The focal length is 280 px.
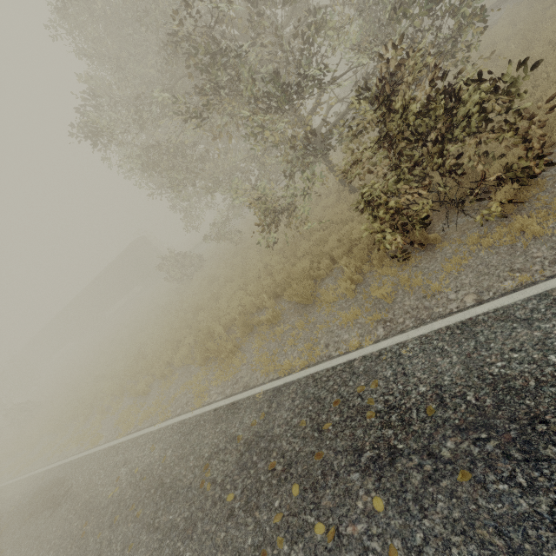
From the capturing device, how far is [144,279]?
3250 centimetres

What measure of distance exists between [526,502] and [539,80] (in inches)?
441

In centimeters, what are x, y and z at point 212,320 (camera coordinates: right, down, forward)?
(-265, 170, 1124)

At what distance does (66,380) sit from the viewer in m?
25.5

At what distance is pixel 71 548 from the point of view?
239 inches

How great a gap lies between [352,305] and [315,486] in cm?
360

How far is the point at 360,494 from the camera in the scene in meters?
3.20

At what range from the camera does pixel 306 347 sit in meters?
6.08

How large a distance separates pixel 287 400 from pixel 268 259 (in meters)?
7.22

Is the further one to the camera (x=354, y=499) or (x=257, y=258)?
(x=257, y=258)

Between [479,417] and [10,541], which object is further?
[10,541]

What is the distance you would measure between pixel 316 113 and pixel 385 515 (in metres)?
7.31

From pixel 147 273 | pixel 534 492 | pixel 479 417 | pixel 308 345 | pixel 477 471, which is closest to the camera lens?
pixel 534 492

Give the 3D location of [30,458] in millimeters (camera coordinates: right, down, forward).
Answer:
(-12697, 9260, 14281)

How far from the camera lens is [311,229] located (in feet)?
34.2

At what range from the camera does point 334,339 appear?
19.2 ft

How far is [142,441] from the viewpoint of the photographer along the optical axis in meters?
7.66

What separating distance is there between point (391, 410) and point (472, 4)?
368 inches

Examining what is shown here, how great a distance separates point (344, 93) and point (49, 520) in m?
32.1

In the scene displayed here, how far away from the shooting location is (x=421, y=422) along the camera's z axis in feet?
11.0

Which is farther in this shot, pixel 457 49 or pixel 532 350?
pixel 457 49

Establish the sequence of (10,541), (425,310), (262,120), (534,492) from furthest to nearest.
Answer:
(10,541) > (262,120) > (425,310) > (534,492)

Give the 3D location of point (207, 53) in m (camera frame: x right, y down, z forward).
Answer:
(-1.48, -4.71, 5.83)
